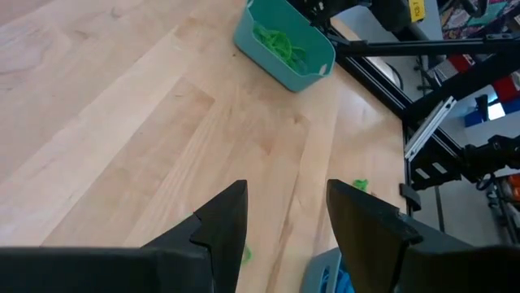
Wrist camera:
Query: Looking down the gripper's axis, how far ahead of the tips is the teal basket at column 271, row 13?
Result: About 14.7 inches
